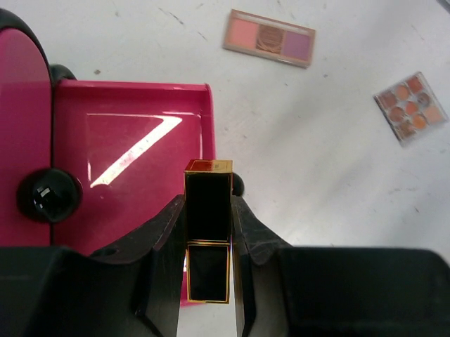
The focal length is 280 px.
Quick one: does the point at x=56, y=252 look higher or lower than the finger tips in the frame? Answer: lower
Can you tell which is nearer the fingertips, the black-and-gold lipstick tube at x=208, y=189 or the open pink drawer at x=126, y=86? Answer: the black-and-gold lipstick tube
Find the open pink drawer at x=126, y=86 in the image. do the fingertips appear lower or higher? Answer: lower
